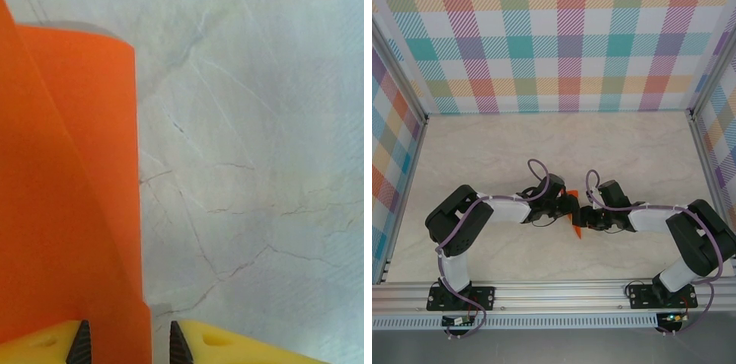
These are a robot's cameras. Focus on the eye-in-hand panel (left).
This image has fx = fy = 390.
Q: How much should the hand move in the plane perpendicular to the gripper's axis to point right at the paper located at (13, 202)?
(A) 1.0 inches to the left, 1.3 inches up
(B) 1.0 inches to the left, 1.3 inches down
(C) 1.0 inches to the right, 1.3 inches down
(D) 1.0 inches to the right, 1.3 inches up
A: A
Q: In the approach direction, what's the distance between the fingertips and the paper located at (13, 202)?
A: 0.3 inches
